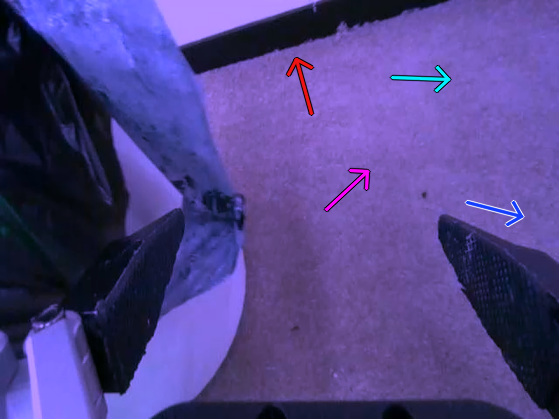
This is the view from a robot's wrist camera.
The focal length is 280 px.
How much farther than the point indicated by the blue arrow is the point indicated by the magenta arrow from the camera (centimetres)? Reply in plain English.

Around 8.1 centimetres, I think.

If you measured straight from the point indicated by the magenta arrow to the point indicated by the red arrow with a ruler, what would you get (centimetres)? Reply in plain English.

Roughly 25.8 centimetres.

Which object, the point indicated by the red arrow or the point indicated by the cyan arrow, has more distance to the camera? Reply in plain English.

It's the point indicated by the red arrow.

